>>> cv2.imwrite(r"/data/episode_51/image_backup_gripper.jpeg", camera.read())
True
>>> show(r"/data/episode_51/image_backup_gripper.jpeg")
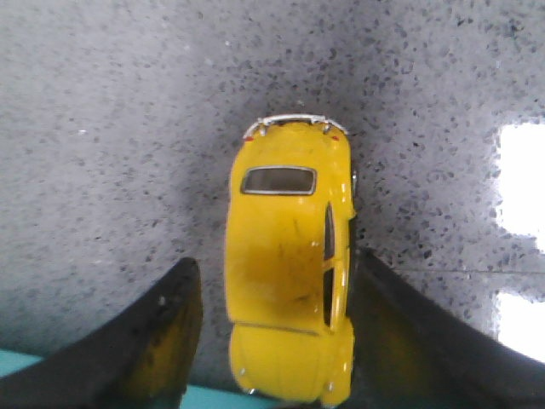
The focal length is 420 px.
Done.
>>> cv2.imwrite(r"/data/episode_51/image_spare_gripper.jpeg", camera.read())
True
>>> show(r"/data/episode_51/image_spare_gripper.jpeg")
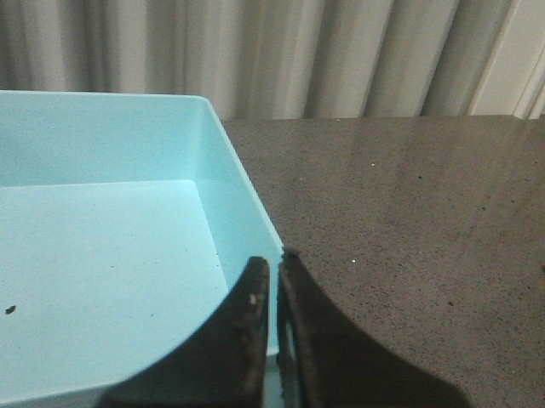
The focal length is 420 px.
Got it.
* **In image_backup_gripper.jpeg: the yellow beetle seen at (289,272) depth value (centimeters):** 12.1
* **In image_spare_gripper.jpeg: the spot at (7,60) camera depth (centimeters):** 53.5
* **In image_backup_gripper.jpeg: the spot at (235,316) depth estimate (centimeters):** 12.7
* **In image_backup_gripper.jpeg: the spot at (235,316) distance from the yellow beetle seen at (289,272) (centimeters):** 2.3
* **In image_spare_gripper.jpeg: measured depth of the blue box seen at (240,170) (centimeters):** 31.1
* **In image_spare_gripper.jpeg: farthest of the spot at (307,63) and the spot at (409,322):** spot at (307,63)
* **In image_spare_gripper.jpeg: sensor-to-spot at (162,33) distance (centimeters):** 56.7
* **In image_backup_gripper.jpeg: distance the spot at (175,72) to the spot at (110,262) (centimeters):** 9.2
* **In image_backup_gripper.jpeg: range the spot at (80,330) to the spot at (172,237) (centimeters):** 7.0
